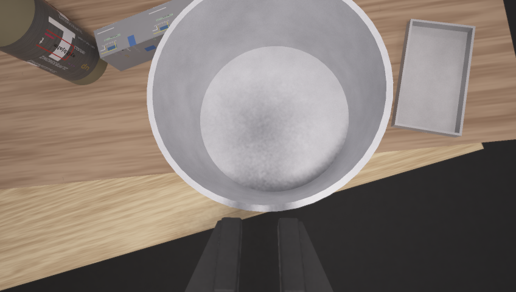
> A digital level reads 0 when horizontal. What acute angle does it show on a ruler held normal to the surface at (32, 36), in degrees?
around 0 degrees
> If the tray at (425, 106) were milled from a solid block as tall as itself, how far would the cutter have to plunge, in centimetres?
around 0.8 centimeters
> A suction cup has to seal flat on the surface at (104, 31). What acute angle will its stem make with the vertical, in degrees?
around 0 degrees
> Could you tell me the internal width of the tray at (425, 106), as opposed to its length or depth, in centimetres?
around 5.6 centimeters
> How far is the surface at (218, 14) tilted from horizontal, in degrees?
around 89 degrees
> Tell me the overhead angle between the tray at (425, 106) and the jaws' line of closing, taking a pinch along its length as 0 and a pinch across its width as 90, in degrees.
around 79 degrees
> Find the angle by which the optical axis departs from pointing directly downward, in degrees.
around 9 degrees
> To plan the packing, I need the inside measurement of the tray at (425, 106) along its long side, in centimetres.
around 10.5 centimeters
